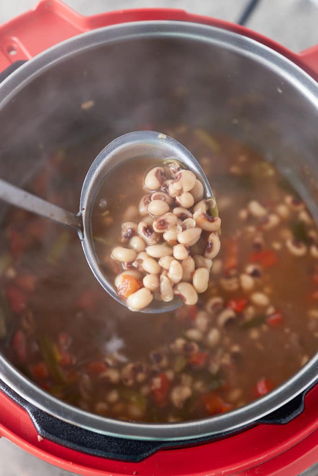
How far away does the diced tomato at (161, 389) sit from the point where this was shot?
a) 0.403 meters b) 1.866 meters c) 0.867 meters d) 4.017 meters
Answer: a) 0.403 meters
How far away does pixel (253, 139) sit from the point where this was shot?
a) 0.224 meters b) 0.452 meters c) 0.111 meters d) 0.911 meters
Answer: b) 0.452 meters
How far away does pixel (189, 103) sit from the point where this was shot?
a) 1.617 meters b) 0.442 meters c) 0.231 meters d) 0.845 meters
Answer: b) 0.442 meters
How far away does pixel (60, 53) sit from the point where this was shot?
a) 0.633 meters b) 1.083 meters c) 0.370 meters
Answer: c) 0.370 meters
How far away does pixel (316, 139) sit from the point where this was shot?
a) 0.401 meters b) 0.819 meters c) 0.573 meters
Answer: a) 0.401 meters
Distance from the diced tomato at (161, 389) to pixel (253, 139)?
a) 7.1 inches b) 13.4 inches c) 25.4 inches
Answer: a) 7.1 inches
